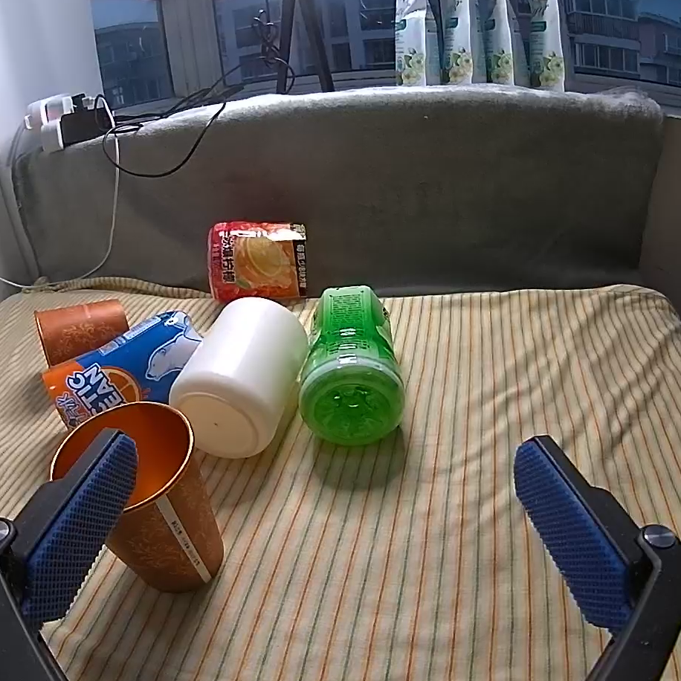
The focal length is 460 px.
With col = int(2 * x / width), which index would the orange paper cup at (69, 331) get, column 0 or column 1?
column 0
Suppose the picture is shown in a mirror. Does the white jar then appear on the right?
yes
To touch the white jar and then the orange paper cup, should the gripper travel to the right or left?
left
